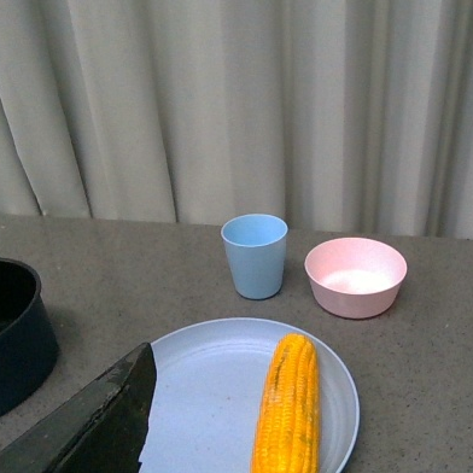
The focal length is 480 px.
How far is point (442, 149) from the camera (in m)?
0.674
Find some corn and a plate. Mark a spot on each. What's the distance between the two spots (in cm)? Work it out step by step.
Corn: pixel (288, 418), depth ≈ 36.7 cm
Plate: pixel (200, 399), depth ≈ 43.6 cm
Offset in the image plane ≈ 8.3 cm
Depth offset = 43.6 - 36.7 = 6.9 cm
Distance = √(offset in the image plane² + depth offset²) = √(8.3² + 6.9²) = 10.8 cm
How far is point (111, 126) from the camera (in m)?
0.671
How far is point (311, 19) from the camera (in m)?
0.596
